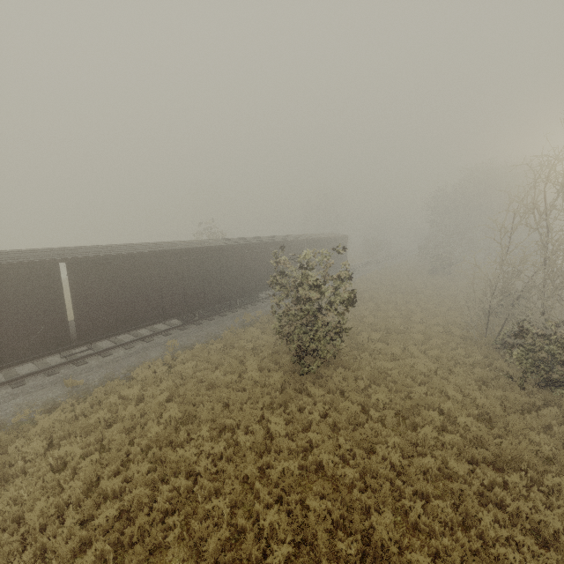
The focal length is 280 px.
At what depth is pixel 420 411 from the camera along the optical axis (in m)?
9.90

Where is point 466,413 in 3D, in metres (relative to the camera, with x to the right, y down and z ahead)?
(6.40, 4.57, 9.78)

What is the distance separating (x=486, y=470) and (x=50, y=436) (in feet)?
42.9

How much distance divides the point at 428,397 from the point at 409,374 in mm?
2339

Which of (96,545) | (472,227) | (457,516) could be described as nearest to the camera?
(96,545)

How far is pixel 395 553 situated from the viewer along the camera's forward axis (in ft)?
19.5

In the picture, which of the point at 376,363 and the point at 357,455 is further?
the point at 376,363

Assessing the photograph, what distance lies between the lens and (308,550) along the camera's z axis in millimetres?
5875

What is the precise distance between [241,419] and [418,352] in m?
9.40

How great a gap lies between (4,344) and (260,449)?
9.55m

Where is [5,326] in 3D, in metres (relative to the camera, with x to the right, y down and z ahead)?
(-9.59, 1.54, 9.79)

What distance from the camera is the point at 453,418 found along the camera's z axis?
9.51 m

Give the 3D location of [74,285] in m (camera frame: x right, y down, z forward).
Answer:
(-8.30, 0.12, 11.28)

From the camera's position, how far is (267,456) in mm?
8227

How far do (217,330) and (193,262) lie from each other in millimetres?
4309

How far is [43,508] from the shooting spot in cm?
647

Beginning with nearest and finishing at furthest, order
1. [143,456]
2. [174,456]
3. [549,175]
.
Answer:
[174,456] < [143,456] < [549,175]

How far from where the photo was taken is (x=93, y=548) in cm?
566

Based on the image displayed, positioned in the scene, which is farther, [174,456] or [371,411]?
[371,411]

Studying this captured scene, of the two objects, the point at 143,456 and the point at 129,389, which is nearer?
the point at 143,456

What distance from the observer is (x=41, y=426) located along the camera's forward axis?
30.1 feet

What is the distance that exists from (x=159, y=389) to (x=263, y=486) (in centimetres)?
598
